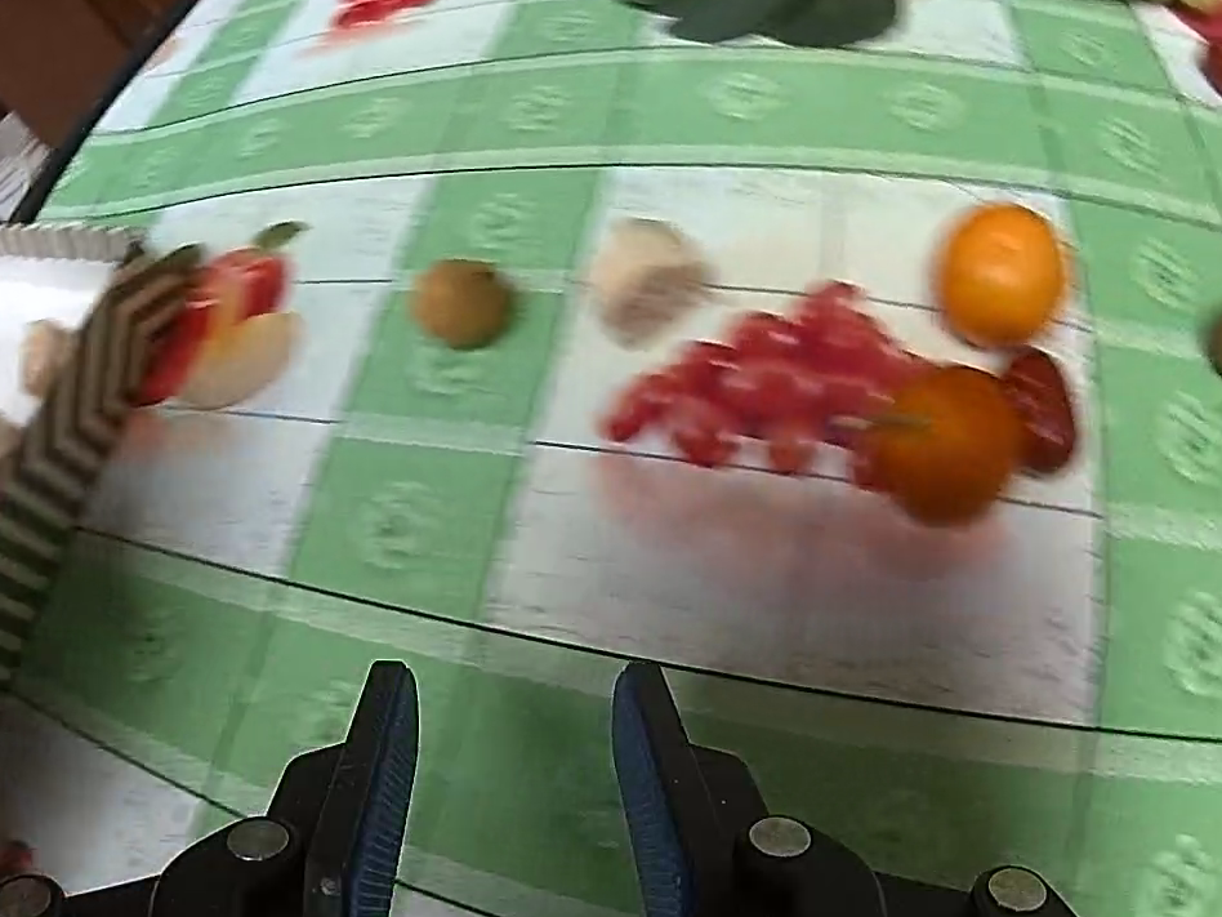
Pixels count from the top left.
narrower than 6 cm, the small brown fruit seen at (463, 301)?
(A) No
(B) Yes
B

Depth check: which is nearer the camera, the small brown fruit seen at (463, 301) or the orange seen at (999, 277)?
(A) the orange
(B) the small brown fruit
A

